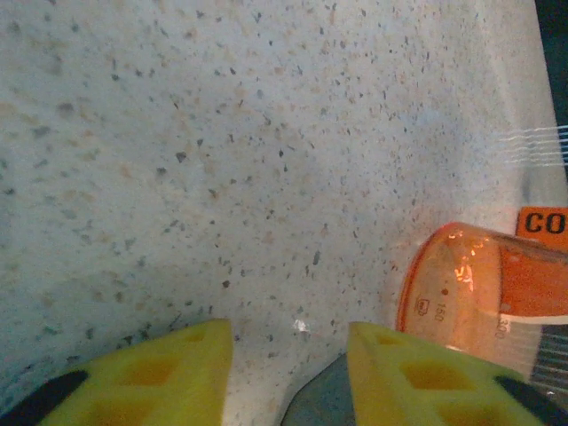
Does the camera see the spot at (367, 210) at a greater distance than the spot at (302, 236)?
1. No 2. Yes
=> 2.
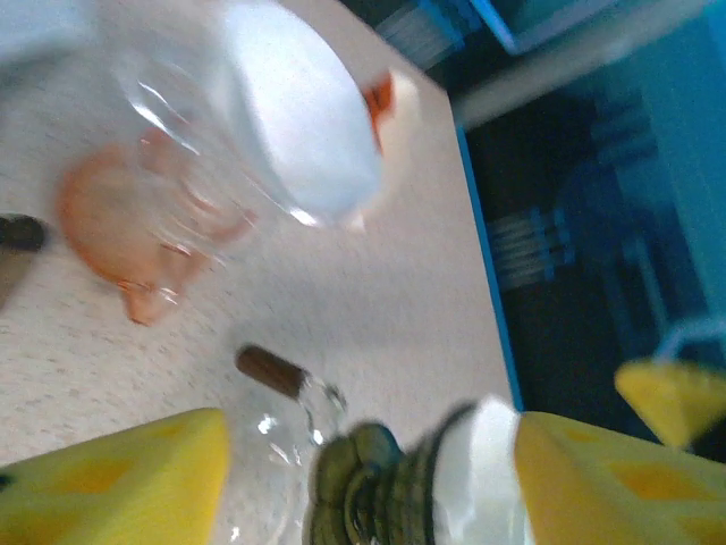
Does the camera see the spot at (663, 61) at a greater distance than the spot at (313, 359)?
1. No 2. Yes
=> 2.
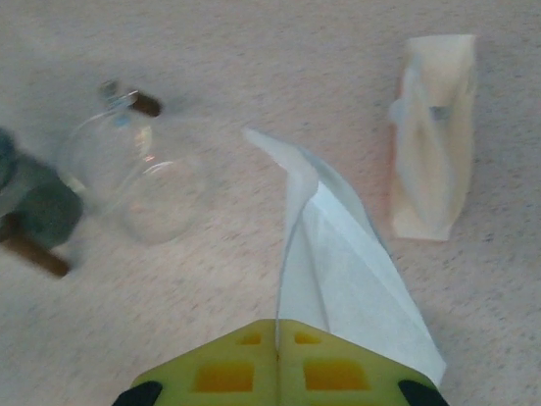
Does the camera see the spot at (29, 48) at a greater distance than the spot at (185, 202)?
1. No 2. Yes
=> 2.
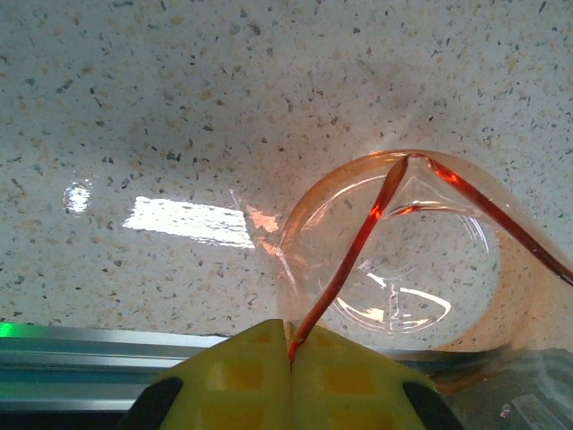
Does the camera see the spot at (246, 118) at a greater distance than the spot at (409, 229)?
1. No 2. Yes
=> 1.
